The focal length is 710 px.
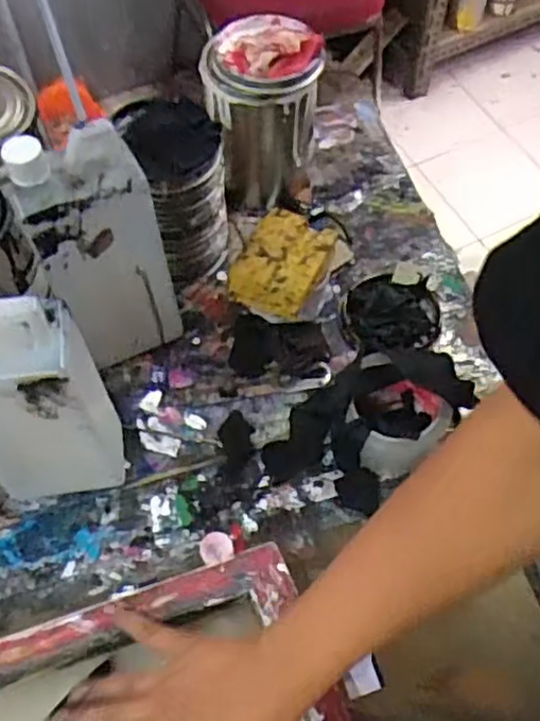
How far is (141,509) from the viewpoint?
61.6cm

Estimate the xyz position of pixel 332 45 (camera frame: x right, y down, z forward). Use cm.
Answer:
(17.1, -82.0, 197.8)

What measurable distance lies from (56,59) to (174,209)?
1.46 metres

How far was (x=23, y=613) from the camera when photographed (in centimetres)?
57.2

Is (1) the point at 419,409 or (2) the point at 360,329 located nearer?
(1) the point at 419,409

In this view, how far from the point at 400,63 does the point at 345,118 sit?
57.14 inches

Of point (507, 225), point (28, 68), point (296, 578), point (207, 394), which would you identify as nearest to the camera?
point (296, 578)

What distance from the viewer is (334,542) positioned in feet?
1.94

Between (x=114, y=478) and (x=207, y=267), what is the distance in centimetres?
23.7

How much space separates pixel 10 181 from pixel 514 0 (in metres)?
1.96

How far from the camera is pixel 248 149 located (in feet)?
2.41

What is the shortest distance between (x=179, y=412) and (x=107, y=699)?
248 mm

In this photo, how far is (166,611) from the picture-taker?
528 millimetres

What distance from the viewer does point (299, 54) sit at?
0.68 meters

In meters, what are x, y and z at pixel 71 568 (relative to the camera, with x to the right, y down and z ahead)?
(-0.164, 0.174, 0.589)

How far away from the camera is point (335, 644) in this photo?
1.385 ft

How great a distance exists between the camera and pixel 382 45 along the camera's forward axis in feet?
6.69

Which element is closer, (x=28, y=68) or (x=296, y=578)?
(x=296, y=578)

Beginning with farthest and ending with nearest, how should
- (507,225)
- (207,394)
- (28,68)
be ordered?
(507,225), (28,68), (207,394)

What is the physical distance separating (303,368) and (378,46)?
1.65m

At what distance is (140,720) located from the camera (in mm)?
474

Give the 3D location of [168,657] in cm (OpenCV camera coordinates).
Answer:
(-7.3, 21.4, 49.8)

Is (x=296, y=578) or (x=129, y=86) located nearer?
(x=296, y=578)
